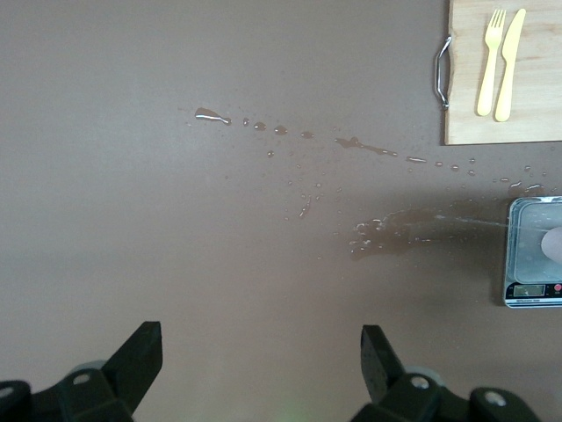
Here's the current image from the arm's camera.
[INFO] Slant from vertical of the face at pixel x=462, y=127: 86 deg
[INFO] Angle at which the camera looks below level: 81 deg
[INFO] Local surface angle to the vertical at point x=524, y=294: 81 deg
